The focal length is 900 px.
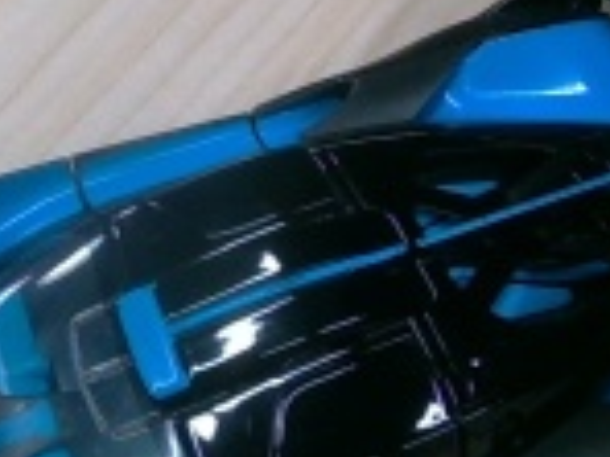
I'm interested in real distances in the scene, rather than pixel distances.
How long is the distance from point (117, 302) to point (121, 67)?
0.066m

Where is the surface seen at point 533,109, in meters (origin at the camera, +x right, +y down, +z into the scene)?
(0.029, -0.016, 0.119)

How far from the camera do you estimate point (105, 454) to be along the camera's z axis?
0.297ft

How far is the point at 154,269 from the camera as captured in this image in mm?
98

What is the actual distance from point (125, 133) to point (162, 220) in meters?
0.045

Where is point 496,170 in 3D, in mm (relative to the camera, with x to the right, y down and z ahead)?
(22, -7, 109)

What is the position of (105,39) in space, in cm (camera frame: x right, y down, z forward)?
(-3.5, -3.4, 15.4)

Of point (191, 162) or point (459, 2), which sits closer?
point (191, 162)

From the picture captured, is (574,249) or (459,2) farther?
(459,2)

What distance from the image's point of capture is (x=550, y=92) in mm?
120

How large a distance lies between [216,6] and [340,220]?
0.074 meters

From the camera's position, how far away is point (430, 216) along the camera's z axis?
4.07 inches

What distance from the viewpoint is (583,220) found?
0.108 m

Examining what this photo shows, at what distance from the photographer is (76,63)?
0.493ft

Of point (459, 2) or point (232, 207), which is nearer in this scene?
point (232, 207)

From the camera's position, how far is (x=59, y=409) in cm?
9.3

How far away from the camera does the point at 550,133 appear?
115 mm

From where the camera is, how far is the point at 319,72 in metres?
0.156

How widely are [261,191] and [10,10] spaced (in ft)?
0.255

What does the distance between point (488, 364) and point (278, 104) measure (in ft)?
0.146

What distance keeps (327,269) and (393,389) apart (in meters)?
0.014
